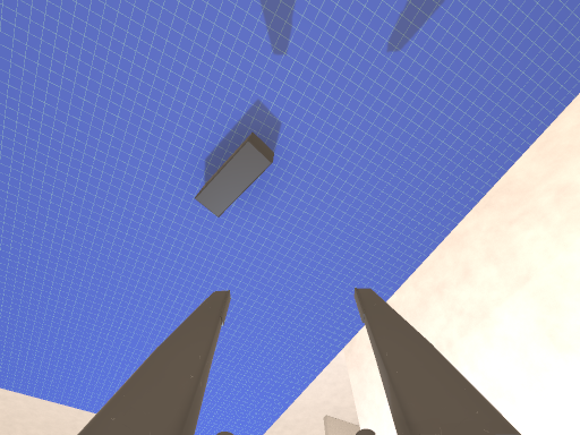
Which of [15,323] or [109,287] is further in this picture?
[15,323]

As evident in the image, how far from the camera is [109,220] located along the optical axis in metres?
0.286

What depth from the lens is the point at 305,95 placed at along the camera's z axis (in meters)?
0.237

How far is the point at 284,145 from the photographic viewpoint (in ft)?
0.837

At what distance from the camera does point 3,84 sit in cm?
23.0

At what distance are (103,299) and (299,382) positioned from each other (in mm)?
282

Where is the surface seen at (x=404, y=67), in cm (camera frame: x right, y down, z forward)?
(9.3, -12.2, 22.8)

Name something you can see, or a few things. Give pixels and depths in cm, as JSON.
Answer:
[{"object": "block", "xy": [236, 175], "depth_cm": 23.0}]

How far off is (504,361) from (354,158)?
45.3 cm

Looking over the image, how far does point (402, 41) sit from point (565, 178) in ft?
1.610

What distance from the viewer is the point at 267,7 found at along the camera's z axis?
0.688 feet

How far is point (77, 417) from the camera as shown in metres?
1.855

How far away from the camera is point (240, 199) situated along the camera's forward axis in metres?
0.278

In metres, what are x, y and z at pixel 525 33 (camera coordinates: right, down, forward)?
(0.183, -0.143, 0.219)

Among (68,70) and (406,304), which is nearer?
(68,70)

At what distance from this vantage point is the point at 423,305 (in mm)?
656

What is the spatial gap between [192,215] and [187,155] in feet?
0.202

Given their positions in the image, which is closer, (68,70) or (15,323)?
(68,70)
